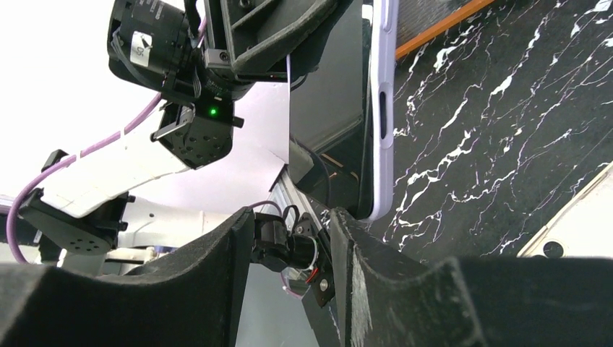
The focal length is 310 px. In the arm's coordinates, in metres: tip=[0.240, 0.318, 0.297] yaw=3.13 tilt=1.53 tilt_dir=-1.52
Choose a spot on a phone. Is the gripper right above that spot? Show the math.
Phone: pixel (341, 64)
Spot straight below the gripper: (557, 295)
Offset right in the picture ≈ 0.054 m (measured in the arm's xy plane; from this camera angle, the point appears left of the landing spot)
Offset up in the picture ≈ 0.047 m
Picture right, in the arm's axes = (cos(yaw), sin(yaw)) = (cos(3.13), sin(3.13)) = (-1.000, 0.012)
Picture up, in the arm's axes = (-sin(yaw), cos(yaw)) = (-0.012, -1.000)
Move = offset right * picture right + offset up * picture up = 0.054 * (-1.000, 0.012) + 0.047 * (-0.012, -1.000) = (-0.055, -0.046) m
New position = tip + move = (0.240, 0.318) + (-0.055, -0.046) = (0.185, 0.272) m
Distance to move = sqrt((-0.055)^2 + (-0.046)^2) = 0.072 m
Lined up (within 0.02 m)? 0.072 >= 0.02, so no
